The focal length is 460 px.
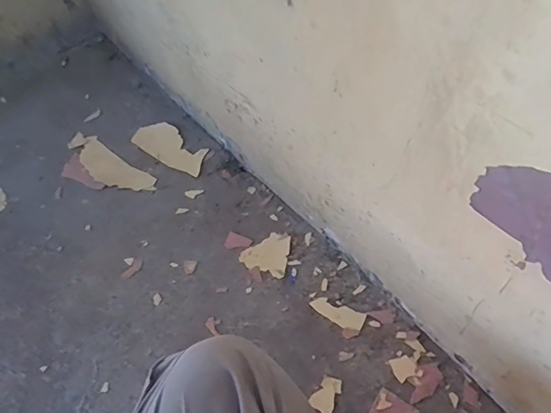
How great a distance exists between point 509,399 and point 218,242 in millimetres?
496

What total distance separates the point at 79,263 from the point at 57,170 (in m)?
0.238

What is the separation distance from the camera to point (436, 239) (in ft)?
1.698

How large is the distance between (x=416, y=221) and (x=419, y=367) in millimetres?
249

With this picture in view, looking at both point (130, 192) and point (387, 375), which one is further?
point (130, 192)

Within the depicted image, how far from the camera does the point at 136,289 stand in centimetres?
78.0

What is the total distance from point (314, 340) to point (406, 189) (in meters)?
0.304

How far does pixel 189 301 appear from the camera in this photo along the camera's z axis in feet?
2.482

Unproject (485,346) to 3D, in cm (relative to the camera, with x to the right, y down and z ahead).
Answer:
(25.8, 17.2, 56.3)

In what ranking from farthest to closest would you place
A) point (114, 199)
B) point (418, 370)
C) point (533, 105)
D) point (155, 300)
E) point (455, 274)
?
point (114, 199), point (155, 300), point (418, 370), point (455, 274), point (533, 105)

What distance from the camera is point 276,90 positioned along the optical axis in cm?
60.6

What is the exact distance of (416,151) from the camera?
44.8 cm

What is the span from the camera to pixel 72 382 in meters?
0.701

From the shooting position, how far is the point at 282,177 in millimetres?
777

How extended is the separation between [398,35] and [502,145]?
0.400ft

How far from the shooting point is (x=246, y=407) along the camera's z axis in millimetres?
435

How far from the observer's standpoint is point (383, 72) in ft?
1.375

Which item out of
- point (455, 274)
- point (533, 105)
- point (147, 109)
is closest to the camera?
point (533, 105)

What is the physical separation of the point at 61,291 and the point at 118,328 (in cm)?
13.9

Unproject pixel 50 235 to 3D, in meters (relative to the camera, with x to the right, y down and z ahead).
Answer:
(-0.427, 0.055, 0.871)

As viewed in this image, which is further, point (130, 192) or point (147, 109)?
point (147, 109)

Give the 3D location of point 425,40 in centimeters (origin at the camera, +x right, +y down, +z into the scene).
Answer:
(11.7, -13.0, 35.9)

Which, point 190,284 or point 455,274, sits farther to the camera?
point 190,284
